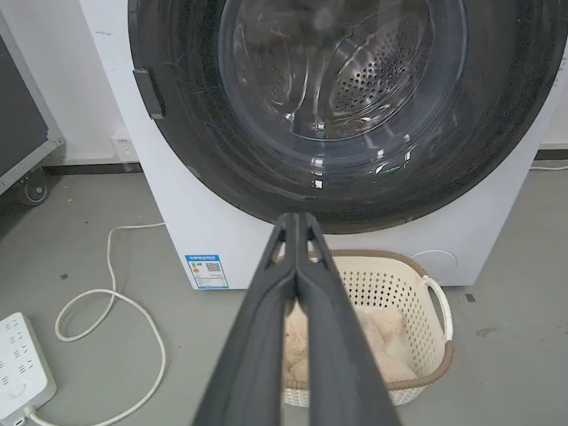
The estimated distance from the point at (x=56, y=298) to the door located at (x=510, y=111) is 38.5 in.
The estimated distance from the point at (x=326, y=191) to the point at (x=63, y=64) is 38.6 in.
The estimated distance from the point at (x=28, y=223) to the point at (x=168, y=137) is 35.6 in.
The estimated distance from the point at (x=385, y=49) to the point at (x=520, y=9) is 6.0 in.
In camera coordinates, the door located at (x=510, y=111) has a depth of 13.7 in.
